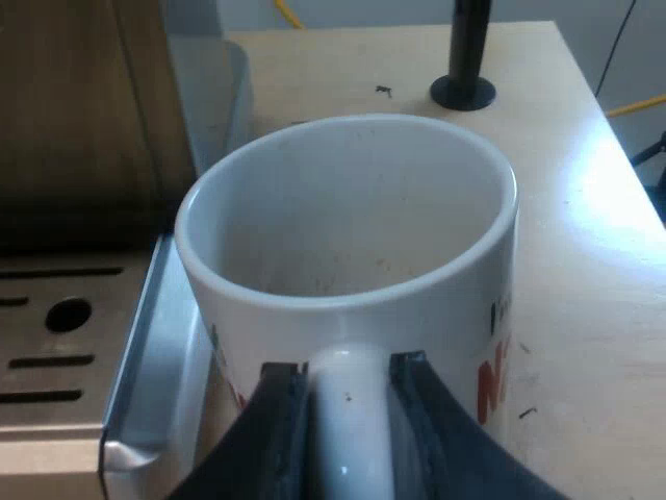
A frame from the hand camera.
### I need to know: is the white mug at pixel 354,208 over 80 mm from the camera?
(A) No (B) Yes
(B)

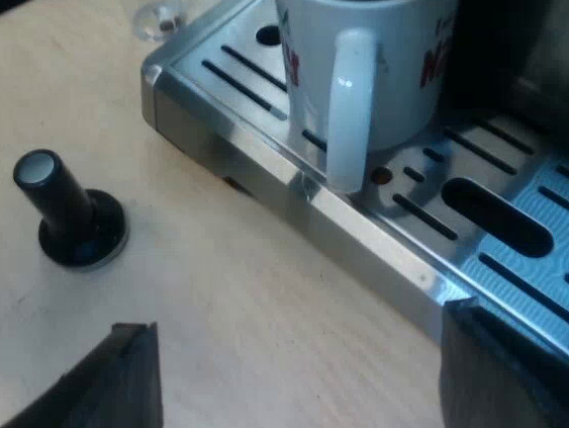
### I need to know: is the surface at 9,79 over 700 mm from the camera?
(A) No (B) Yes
(A)

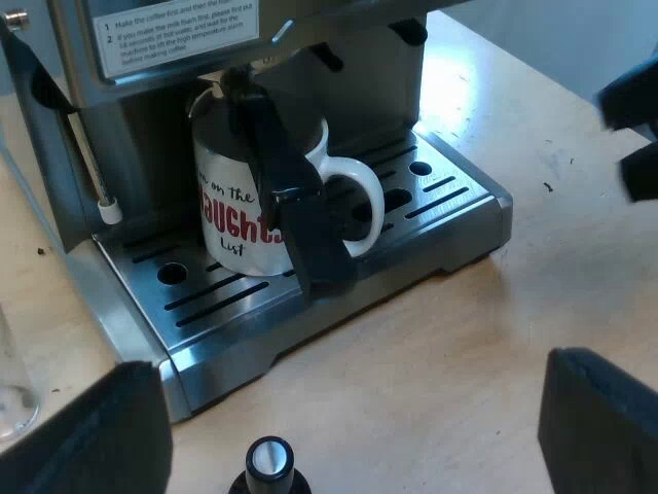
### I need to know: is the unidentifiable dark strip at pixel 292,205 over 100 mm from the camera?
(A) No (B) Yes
(B)

